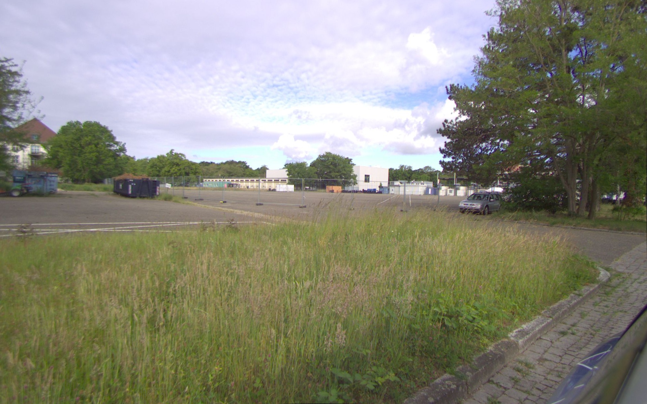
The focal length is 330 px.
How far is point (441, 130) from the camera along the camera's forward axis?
2722 centimetres

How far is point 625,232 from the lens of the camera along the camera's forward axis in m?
13.9

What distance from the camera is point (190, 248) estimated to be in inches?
201

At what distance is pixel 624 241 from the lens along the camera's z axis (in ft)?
36.8

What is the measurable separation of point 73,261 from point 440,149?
2864 cm

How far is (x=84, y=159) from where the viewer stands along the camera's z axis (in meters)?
62.8

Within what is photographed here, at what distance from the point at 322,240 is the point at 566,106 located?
47.0ft

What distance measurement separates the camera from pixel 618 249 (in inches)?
374

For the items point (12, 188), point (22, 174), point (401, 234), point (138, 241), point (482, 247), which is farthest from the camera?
point (22, 174)

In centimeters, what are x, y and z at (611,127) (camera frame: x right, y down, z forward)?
(1257, -294, 1438)

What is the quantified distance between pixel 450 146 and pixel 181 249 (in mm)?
25722

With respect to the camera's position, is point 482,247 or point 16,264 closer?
point 16,264

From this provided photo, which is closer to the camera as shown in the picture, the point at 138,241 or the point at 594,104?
the point at 138,241

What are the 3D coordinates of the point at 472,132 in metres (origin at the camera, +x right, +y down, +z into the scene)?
(12.19, -5.05, 26.55)

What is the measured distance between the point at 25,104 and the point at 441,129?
29.3 meters

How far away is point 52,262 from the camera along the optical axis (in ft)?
13.4

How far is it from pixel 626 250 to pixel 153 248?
12.1 metres

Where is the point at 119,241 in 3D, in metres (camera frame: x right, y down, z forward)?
(-3.41, 0.71, 5.71)

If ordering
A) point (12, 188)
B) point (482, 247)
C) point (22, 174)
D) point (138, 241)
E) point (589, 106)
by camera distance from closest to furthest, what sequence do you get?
point (482, 247), point (138, 241), point (589, 106), point (12, 188), point (22, 174)

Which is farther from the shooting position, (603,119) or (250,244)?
(603,119)

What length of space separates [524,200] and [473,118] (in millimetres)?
6308

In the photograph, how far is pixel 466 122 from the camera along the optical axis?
22.7 meters

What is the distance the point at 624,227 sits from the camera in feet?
48.0
